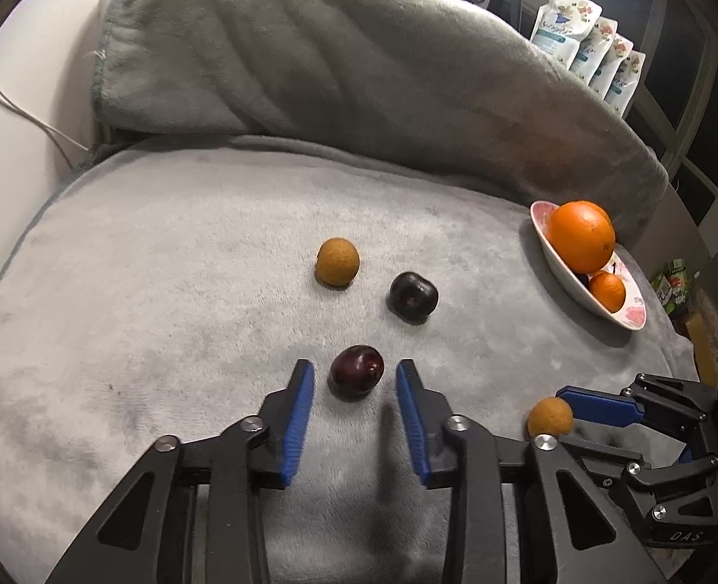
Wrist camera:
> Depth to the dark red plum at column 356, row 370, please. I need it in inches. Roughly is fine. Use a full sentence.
The dark red plum at column 356, row 370 is at a depth of 5 inches.
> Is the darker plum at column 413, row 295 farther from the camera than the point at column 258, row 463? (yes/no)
yes
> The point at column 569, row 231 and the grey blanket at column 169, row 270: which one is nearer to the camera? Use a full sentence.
When the point at column 569, row 231 and the grey blanket at column 169, row 270 are compared by distance to the camera, the closer is the grey blanket at column 169, row 270.
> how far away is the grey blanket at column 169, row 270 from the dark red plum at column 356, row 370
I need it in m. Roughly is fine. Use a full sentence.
Going straight from the dark red plum at column 356, row 370 to the grey blanket at column 169, row 270 covers 0.12 metres.
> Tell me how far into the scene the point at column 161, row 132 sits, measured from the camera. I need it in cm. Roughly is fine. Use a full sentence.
From where the picture was taken, the point at column 161, row 132 is about 20 centimetres away.
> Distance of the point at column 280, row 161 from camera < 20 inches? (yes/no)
yes
